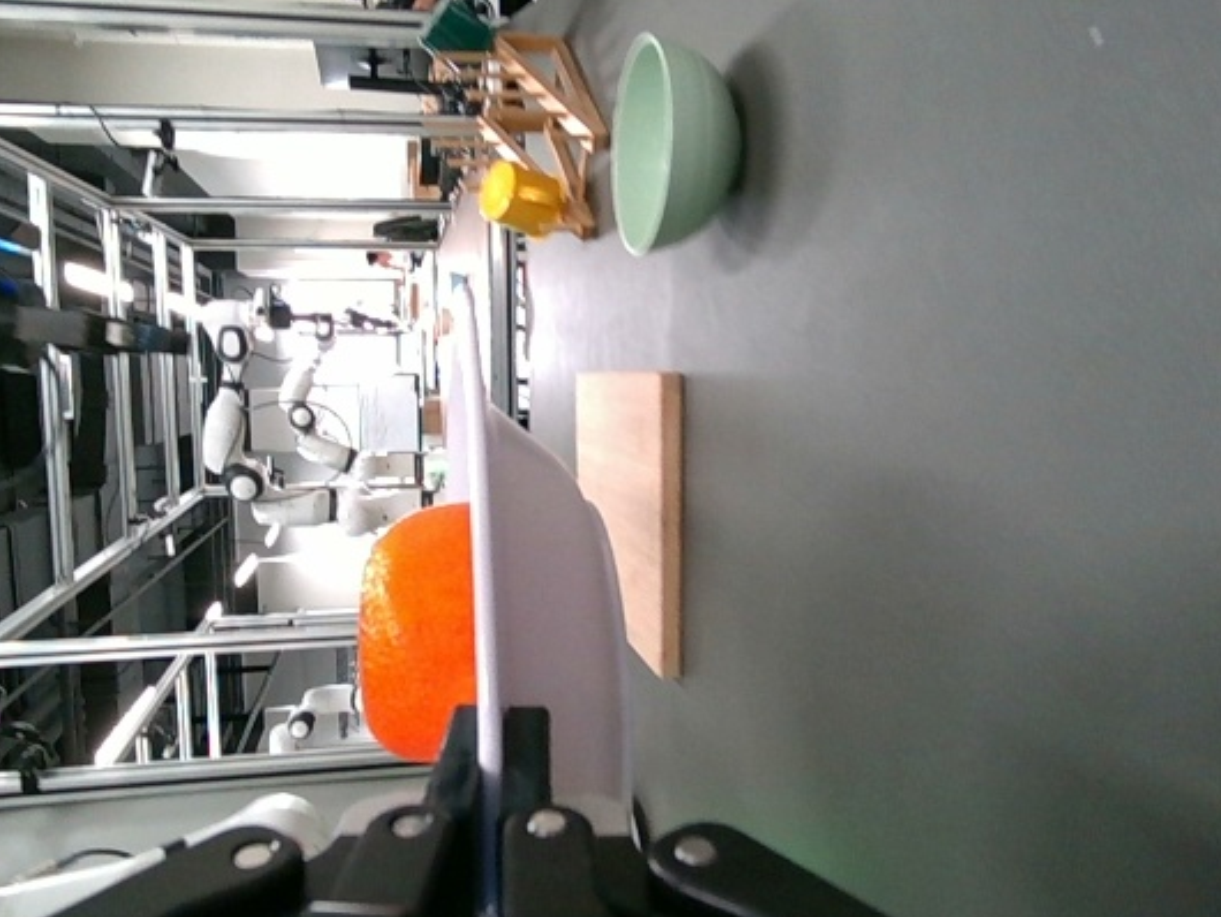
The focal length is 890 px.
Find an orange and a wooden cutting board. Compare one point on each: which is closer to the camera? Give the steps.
Orange: pixel (420, 678), depth ≈ 20.1 cm
Wooden cutting board: pixel (630, 413), depth ≈ 77.1 cm
Depths: 20.1 < 77.1
Closer to the camera: orange
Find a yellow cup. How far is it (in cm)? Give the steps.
Position in the image: (521, 199)
Edge pixels: (513, 227), (531, 172)
Apparent size = √((531 − 513)² + (227 − 172)²) = 58 px
True size ≈ 6.0 cm
Depth = focal length × true size ÷ apparent size = 890 × 6.0 ÷ 58 = 92.1 cm
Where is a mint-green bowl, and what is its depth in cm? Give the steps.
Position in the image: (676, 141)
Edge pixels: (677, 44), (677, 240)
Apparent size = 240 − 44 = 196 px
True size ≈ 11.4 cm
Depth = focal length × true size ÷ apparent size = 890 × 11.4 ÷ 196 = 51.8 cm
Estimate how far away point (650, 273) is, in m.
0.750
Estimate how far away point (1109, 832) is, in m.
0.274
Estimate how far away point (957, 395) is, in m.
0.346
